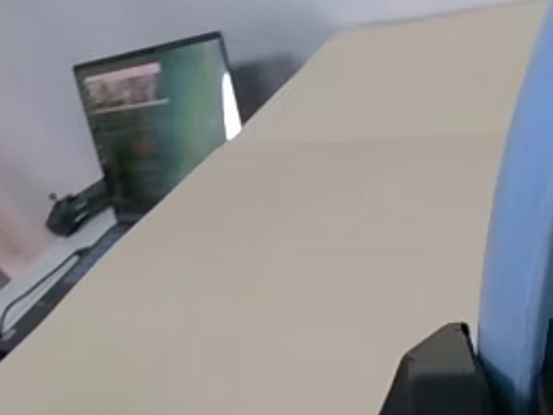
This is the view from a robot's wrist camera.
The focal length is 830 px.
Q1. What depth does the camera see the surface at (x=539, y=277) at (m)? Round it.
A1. 0.07 m

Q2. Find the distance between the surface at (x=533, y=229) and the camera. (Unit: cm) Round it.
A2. 7 cm

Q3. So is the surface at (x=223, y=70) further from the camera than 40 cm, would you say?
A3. yes

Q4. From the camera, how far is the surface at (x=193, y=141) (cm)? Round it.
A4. 101 cm

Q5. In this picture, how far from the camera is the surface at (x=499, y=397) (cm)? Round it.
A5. 7 cm

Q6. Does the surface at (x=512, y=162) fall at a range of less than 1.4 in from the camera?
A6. no

